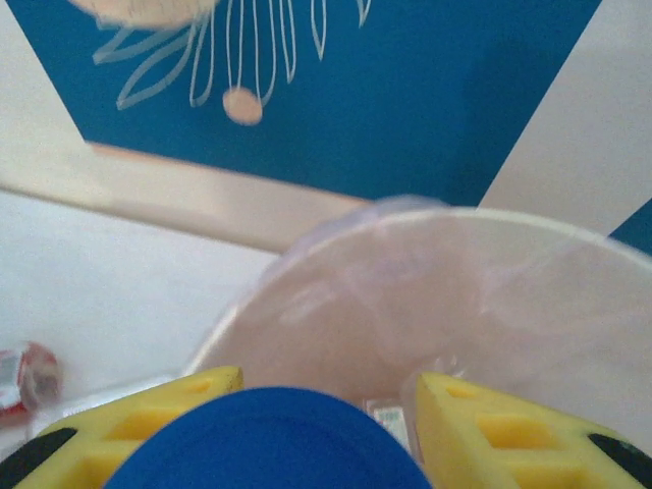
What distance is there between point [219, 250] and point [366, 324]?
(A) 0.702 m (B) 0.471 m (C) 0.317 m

C

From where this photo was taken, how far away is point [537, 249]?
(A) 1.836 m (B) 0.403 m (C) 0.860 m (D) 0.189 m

D

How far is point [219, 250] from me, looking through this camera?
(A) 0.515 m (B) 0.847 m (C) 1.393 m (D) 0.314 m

A

